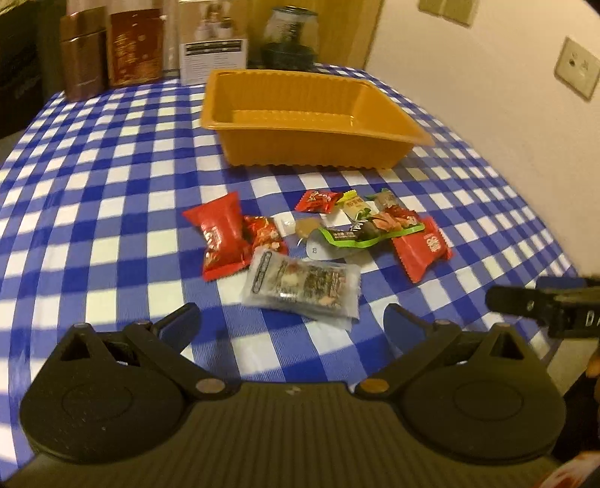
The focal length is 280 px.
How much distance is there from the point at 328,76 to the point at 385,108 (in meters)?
0.109

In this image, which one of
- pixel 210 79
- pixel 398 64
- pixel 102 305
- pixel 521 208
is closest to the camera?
pixel 102 305

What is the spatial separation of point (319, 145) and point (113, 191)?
22.9cm

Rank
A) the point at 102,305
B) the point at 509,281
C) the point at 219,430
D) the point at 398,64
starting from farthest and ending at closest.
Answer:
the point at 398,64 > the point at 509,281 > the point at 102,305 > the point at 219,430

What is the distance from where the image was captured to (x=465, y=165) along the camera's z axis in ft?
1.374

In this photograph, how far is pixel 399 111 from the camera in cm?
34.6

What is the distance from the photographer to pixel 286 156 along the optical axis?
30.2 centimetres

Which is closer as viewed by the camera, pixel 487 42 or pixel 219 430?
pixel 219 430

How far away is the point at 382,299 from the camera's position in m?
0.217

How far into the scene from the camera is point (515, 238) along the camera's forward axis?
30.6 centimetres

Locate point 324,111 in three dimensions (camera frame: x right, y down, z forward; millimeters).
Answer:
(54, -210, 435)

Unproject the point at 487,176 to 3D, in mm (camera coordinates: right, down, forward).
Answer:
(355, -109, 411)

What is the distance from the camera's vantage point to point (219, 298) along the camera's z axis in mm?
199

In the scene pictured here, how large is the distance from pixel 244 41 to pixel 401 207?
0.429 m

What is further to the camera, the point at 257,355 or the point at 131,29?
the point at 131,29

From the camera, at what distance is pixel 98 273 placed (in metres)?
0.189

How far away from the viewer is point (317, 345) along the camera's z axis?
185 millimetres

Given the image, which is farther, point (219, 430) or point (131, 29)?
point (131, 29)

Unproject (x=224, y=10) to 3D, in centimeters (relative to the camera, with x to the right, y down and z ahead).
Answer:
(-12.4, -41.3, 37.5)

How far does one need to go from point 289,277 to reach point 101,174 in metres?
0.253

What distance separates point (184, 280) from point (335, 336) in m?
0.122

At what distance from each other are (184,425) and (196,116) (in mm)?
423

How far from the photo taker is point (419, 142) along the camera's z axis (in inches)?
11.42
